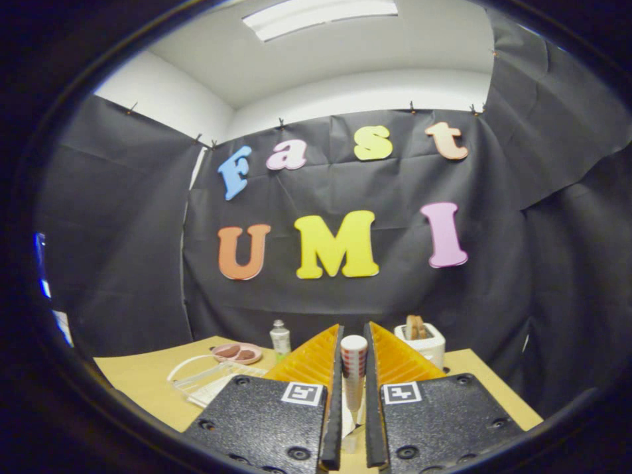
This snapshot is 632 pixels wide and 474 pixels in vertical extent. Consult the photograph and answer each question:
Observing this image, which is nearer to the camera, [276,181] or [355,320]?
[355,320]

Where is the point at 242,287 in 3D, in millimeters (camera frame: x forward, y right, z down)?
(939, -354, 263)

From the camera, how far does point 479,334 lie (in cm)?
58.7

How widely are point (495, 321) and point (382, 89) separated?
1.823 metres

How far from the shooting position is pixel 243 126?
5.149 feet

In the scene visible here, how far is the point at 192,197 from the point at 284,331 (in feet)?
3.683

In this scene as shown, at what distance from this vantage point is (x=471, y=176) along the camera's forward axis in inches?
28.99

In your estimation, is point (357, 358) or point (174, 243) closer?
point (357, 358)

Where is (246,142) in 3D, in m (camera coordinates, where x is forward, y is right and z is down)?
(1.218, -0.486, -0.701)

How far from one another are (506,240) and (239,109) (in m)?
2.508

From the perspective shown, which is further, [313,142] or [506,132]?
[313,142]

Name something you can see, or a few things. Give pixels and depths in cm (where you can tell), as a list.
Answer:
- spoon (353, 369)
- white toaster (422, 339): 44.8 cm
- tan table (137, 382)
- pink plate (237, 352): 66.9 cm
- small white bottle (280, 338): 58.2 cm

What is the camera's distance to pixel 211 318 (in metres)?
0.946

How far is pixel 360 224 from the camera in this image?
86.5 cm

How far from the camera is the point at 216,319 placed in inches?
36.87

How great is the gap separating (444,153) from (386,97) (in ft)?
2.475

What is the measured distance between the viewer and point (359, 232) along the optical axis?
857 mm

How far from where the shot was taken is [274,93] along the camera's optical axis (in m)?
1.622
